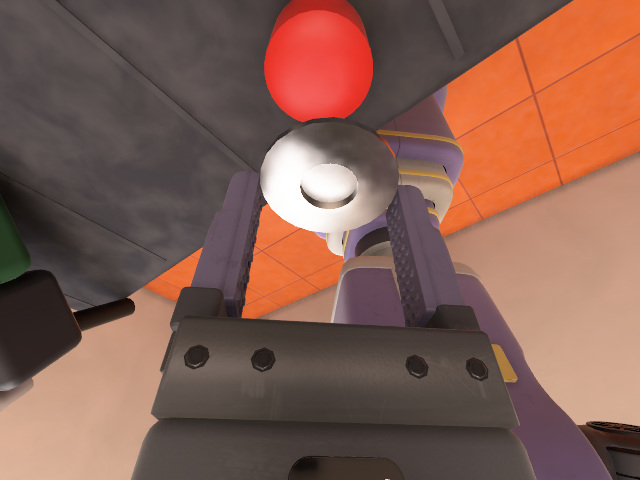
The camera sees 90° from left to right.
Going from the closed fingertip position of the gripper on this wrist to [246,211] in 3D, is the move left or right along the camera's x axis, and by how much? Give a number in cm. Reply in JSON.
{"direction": "left", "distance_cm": 2.7}

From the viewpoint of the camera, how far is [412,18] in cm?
22.3

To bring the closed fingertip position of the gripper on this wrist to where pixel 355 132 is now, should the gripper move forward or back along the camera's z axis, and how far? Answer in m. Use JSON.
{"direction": "back", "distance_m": 0.024}

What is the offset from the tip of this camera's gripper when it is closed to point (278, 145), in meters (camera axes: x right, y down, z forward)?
(-0.017, -0.014, -0.020)

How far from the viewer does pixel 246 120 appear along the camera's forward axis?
0.280 m

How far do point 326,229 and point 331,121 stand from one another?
5.0 cm

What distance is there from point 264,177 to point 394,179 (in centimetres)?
4.8

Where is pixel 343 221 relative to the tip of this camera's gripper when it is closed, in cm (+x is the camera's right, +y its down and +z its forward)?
(0.7, 1.0, 0.6)

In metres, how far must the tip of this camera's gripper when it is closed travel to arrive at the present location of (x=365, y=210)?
0.017

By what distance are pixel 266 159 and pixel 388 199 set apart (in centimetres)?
4.9

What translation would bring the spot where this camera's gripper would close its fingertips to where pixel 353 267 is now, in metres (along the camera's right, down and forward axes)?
(0.041, 0.054, 0.290)

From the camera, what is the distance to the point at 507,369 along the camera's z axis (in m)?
0.309

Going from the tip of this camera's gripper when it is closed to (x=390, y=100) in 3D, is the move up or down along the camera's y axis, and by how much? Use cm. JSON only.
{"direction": "up", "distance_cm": 9.7}

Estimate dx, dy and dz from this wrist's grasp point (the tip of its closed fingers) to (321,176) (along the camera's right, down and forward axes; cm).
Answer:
(-0.2, -0.6, -0.7)

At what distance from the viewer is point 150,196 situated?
1.135 ft

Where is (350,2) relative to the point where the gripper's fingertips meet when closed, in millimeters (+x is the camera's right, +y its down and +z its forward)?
(18, -141, 87)

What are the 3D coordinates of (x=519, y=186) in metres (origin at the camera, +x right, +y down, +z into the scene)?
(0.774, -0.208, 1.251)

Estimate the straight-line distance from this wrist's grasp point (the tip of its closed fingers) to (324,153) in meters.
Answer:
0.022

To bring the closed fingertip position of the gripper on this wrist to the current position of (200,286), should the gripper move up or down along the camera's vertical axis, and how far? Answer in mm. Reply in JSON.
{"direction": "down", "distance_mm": 30}

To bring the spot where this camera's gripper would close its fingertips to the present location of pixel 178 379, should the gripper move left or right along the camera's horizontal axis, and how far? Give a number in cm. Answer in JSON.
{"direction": "left", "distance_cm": 2.9}
